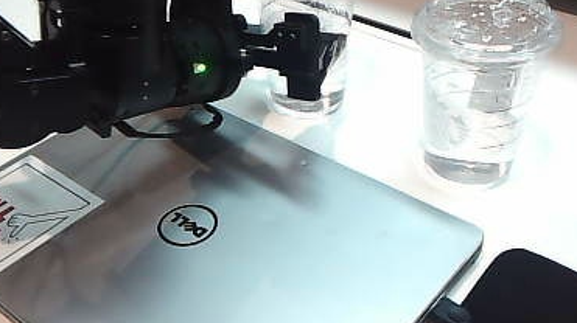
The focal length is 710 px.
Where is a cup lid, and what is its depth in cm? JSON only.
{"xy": [504, 24], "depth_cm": 46.6}
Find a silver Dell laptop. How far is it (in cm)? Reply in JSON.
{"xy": [221, 261], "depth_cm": 44.5}
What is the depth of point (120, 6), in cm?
39.7
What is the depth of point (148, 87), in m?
0.437
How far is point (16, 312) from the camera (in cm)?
42.3
